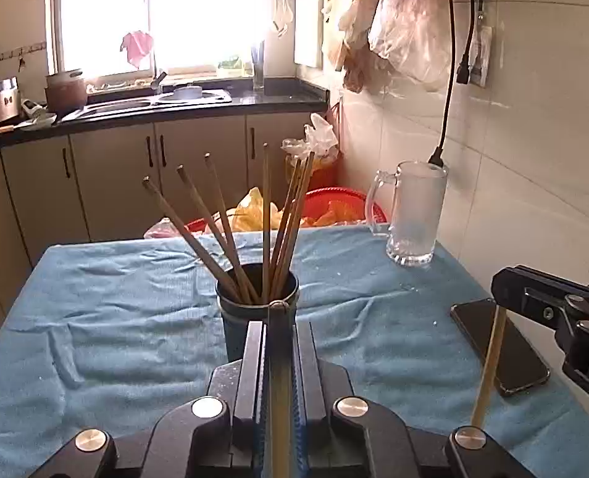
When the spot at pixel <222, 58> and the spot at pixel <83, 180> are compared by camera distance, the farther is the spot at pixel <222, 58>.
The distance from the camera to the spot at pixel <425, 414> comes out to 0.34 m.
In camera coordinates, the spot at pixel <244, 41> has a depth of 1.86 m.
